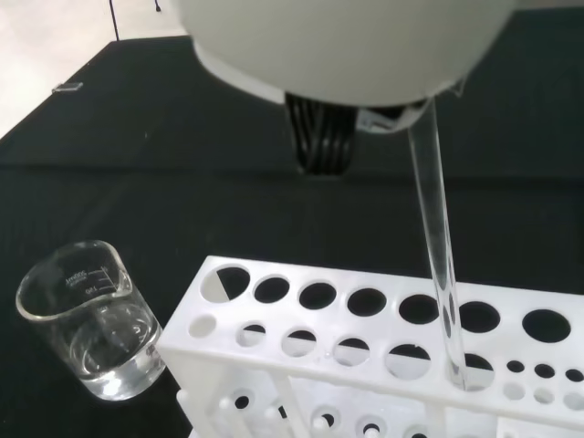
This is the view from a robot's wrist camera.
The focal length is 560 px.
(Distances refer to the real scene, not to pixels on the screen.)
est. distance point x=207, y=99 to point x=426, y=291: 49.0 centimeters.
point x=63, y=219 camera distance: 58.2 centimeters.
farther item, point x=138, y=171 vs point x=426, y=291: Point x=138, y=171.
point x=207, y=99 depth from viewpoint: 71.4 centimeters.
